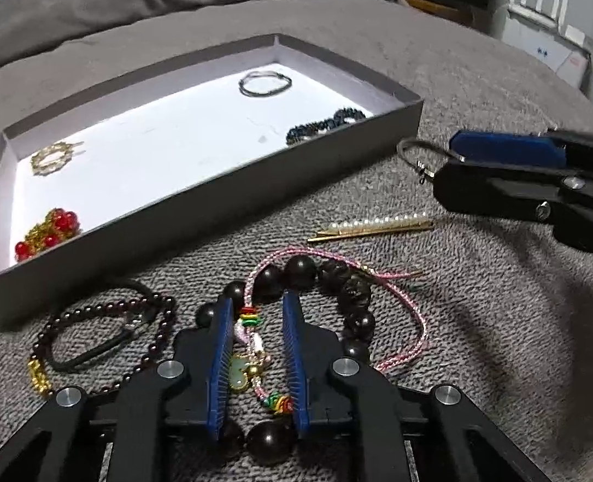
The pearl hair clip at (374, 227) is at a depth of 16.6 cm.
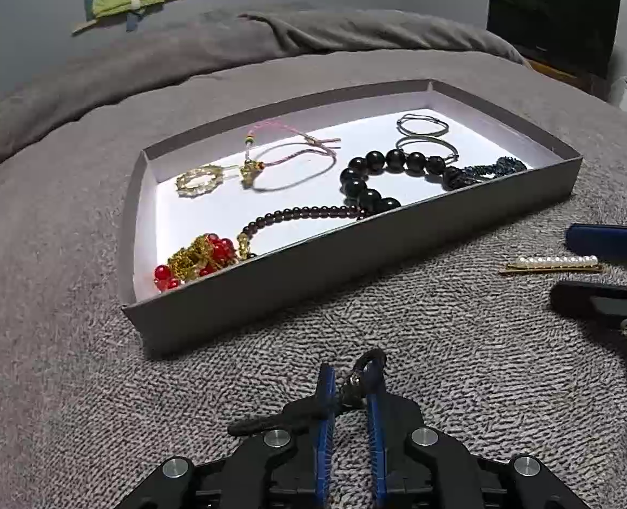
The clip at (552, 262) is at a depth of 13.8 cm.
